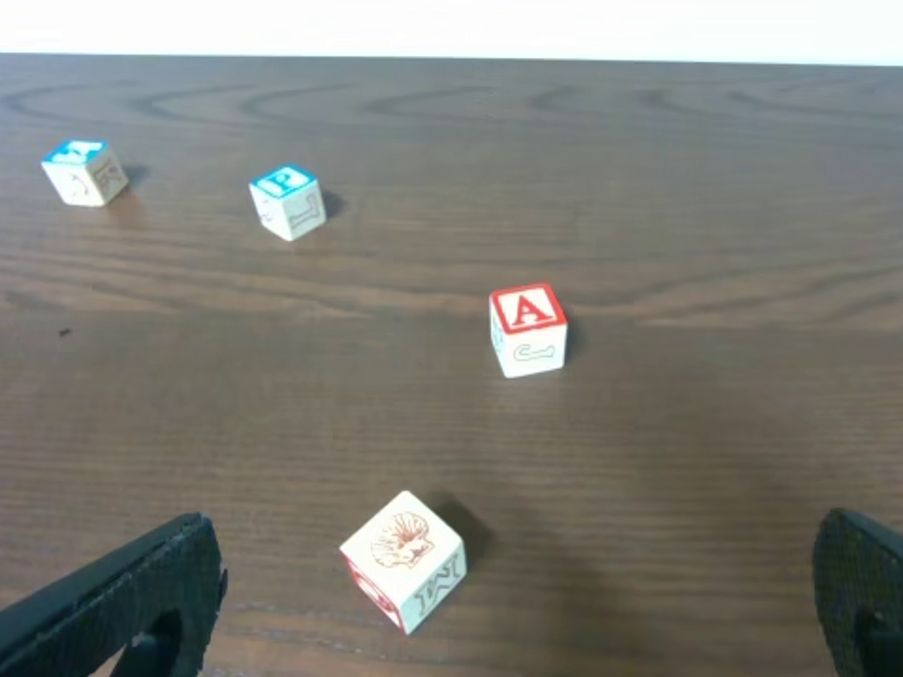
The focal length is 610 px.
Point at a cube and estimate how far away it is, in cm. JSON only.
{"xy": [285, 190], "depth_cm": 35.4}
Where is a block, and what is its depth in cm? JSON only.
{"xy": [403, 553], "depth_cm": 20.3}
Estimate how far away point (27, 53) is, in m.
0.576
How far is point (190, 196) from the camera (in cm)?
40.5
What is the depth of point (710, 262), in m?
0.355
